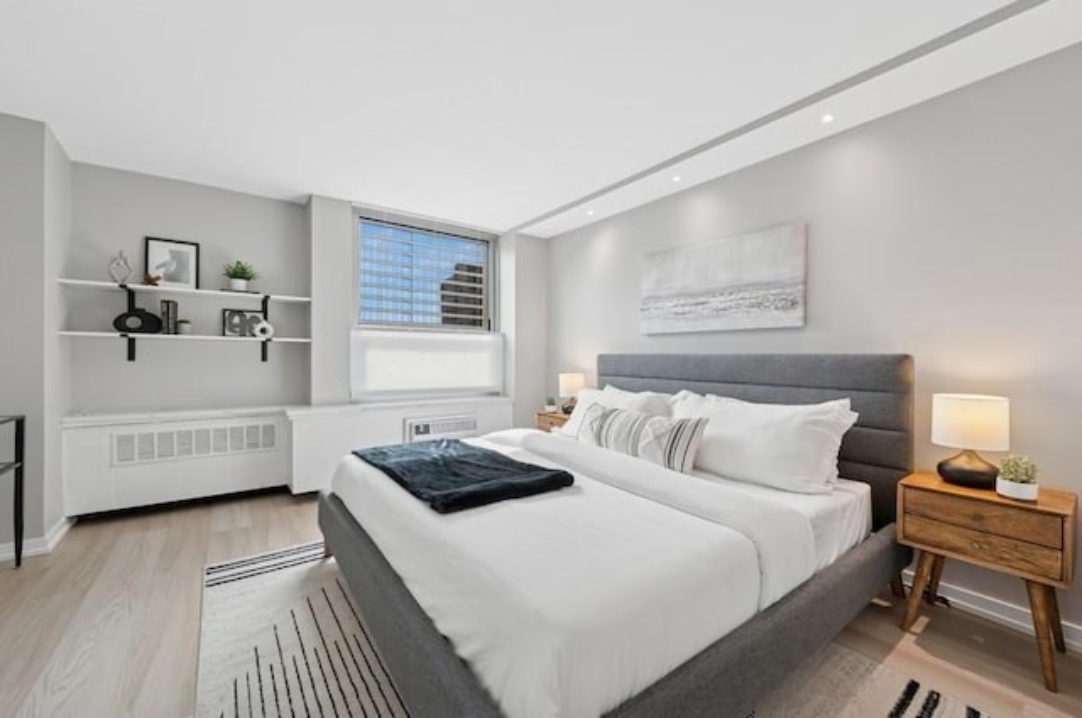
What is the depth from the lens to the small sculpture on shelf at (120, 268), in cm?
325.3
